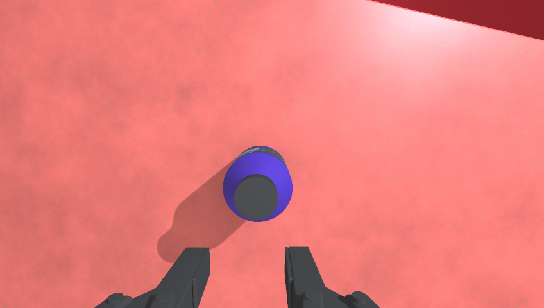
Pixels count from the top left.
gripper line-up move for the bottle ... right by 0.1 in, up by 0.7 in
the spot at 391,160 lateral displacement from the gripper axis ... right by 5.4 in
TCP lateral offset to the spot at 217,25 ... left by 1.6 in
the spot at 95,72 distance (gripper tips) ... 10.6 in
fingers-to-spot at 391,160 vertical offset, tool frame ... up by 0.6 in
